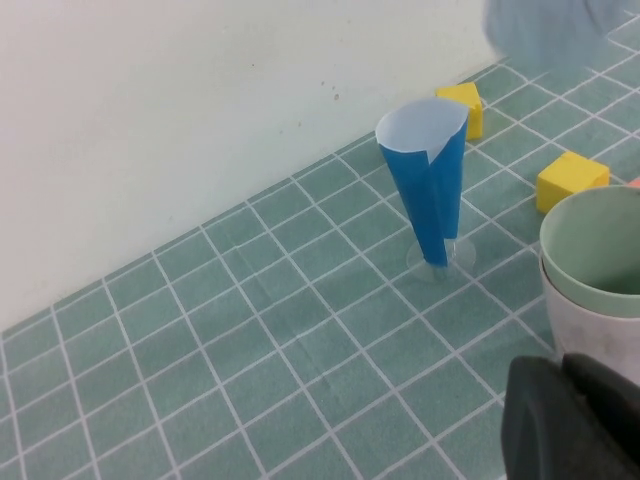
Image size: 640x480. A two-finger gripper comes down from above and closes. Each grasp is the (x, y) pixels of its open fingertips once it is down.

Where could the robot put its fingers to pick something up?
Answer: [[367, 170], [491, 147]]

